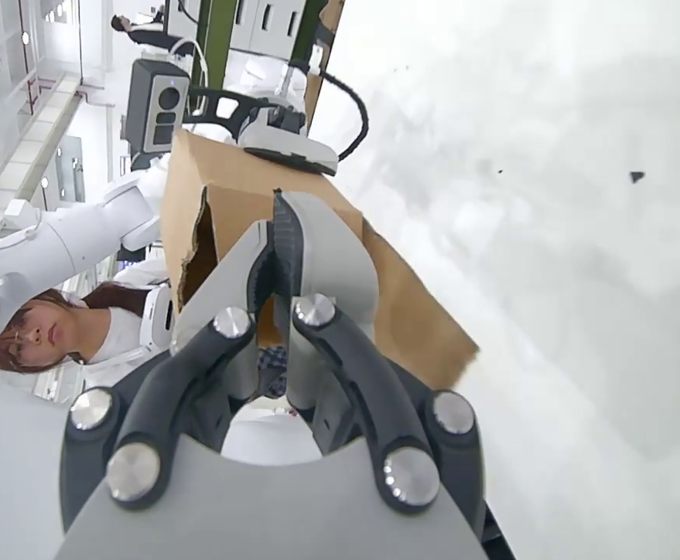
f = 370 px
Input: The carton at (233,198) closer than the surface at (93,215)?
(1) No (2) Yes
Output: 2
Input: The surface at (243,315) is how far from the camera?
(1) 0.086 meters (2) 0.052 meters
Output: 1
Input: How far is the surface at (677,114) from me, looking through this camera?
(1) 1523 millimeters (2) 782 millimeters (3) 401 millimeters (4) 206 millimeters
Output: 4
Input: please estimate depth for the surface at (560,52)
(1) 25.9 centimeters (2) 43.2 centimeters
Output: 1
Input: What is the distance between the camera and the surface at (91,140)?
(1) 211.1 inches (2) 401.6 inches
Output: 1
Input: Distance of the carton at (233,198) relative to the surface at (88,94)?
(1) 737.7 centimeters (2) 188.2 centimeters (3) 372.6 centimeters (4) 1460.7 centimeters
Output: 1
